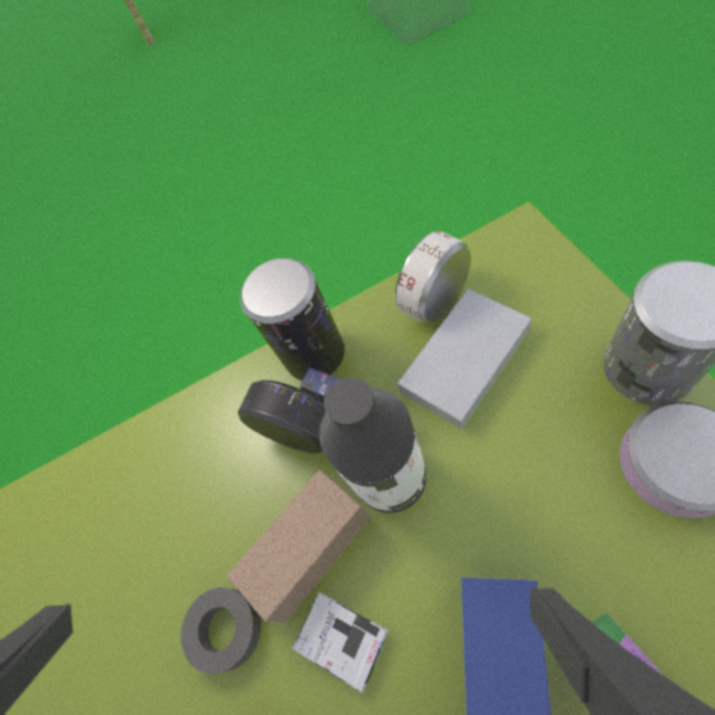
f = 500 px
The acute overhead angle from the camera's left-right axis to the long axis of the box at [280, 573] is 48°.
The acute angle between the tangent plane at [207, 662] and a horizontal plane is 0°.
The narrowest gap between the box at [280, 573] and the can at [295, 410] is 2.0 cm.
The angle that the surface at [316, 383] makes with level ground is 1°.
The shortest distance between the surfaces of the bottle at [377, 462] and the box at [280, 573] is 0.6 cm.
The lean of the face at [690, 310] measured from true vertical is 90°.
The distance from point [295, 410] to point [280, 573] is 12.5 cm.
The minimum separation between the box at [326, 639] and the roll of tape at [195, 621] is 3.3 cm.
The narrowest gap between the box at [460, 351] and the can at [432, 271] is 0.9 cm.
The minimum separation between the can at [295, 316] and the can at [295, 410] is 3.3 cm.
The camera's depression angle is 60°.
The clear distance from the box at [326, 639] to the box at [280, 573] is 0.8 cm.
